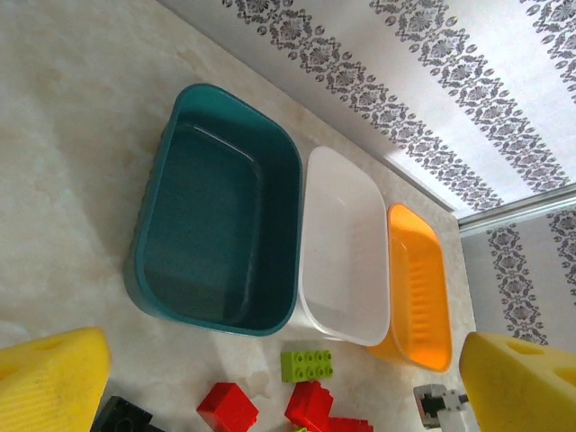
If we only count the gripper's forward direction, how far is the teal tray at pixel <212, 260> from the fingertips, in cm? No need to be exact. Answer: 25 cm.
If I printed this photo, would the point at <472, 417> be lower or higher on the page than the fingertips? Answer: Lower.
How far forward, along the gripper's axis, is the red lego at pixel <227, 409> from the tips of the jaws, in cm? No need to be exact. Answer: 13 cm.
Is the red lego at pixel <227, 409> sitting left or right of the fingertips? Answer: Left.
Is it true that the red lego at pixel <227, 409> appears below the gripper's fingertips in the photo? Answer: Yes.
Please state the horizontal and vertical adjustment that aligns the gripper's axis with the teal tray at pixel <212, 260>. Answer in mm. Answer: Left: 76 mm, down: 133 mm.
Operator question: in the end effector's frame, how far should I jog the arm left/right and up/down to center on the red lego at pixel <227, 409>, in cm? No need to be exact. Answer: Left: 5 cm, down: 21 cm.
